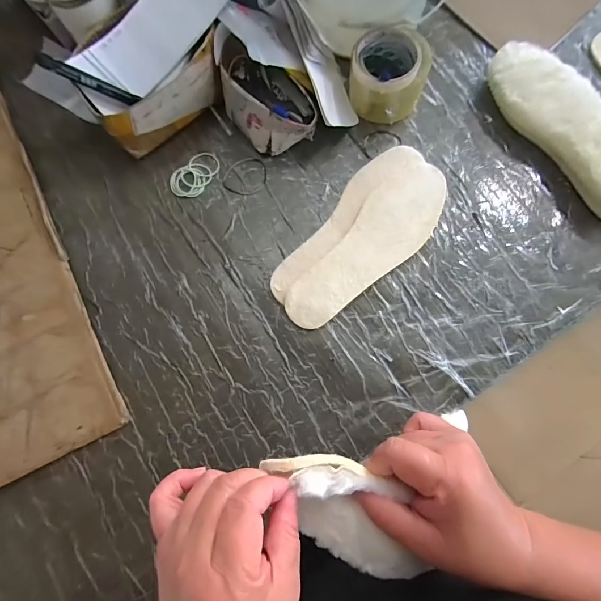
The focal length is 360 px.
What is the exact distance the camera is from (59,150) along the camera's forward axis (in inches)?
21.20

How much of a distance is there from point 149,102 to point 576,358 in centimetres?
139.4

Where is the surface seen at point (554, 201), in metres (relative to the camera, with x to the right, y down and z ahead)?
(0.340, -0.132, 0.489)

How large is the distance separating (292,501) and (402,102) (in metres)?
0.49

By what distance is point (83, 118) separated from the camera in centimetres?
54.3

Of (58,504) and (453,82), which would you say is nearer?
(58,504)

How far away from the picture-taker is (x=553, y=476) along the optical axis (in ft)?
4.00

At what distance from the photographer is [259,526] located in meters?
0.20

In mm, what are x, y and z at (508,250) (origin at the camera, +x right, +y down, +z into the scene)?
(274, -66, 480)

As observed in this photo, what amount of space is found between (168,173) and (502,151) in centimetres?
47.1

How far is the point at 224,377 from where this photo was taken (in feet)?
1.52

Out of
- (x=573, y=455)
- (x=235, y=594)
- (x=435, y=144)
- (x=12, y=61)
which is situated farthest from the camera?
(x=573, y=455)

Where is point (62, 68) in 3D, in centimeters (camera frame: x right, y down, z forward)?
(-29.2, -28.4, 44.8)

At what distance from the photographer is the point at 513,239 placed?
1.576ft

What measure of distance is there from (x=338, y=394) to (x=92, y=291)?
0.36 metres

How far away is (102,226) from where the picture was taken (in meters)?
0.52

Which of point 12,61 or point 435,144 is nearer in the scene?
point 435,144

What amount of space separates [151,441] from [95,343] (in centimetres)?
14.3

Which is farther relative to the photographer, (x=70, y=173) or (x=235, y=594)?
(x=70, y=173)

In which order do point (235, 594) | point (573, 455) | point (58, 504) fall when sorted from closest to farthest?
1. point (235, 594)
2. point (58, 504)
3. point (573, 455)

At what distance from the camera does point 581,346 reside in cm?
119.9

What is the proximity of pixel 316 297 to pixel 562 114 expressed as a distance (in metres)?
0.39

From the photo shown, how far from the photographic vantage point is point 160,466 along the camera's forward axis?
1.448ft
